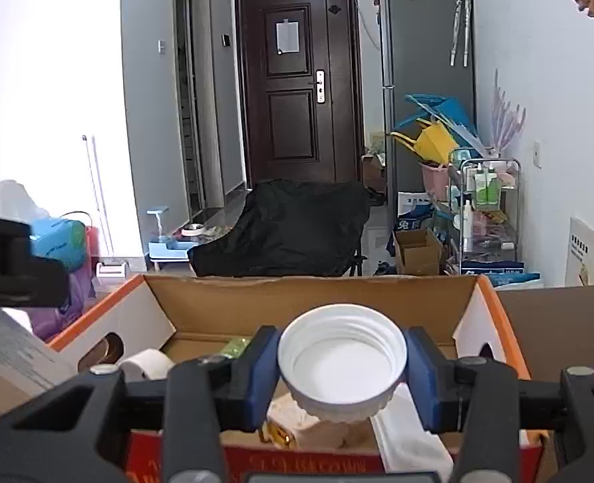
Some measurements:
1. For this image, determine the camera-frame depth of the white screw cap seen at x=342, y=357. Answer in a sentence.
In camera coordinates, the white screw cap seen at x=342, y=357 has a depth of 0.139 m.
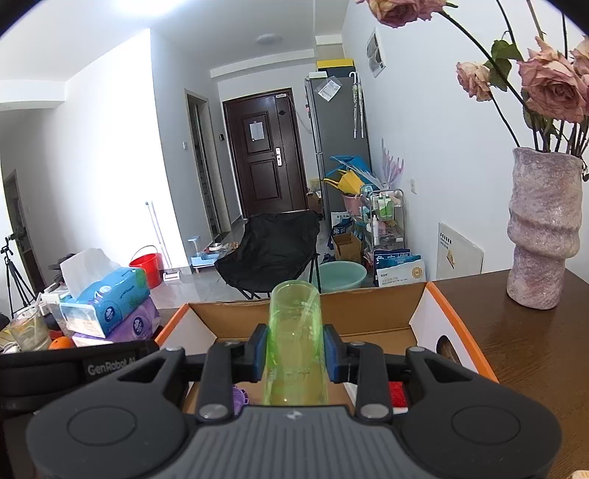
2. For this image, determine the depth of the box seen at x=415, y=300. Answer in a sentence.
In camera coordinates, the box seen at x=415, y=300 has a depth of 0.323 m.
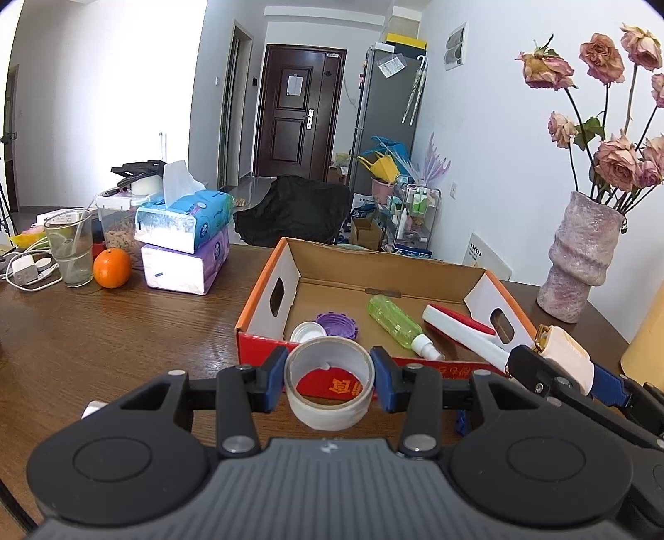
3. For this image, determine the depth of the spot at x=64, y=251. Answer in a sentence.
In camera coordinates, the spot at x=64, y=251 has a depth of 0.337 m.
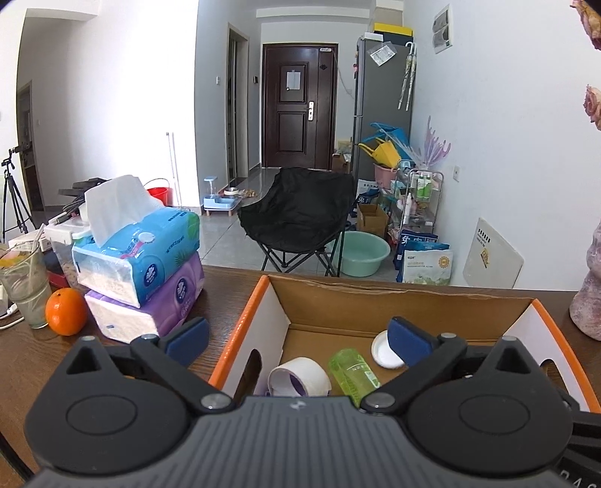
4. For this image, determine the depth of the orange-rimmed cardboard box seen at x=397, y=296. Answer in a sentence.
In camera coordinates, the orange-rimmed cardboard box seen at x=397, y=296 has a depth of 0.273 m.
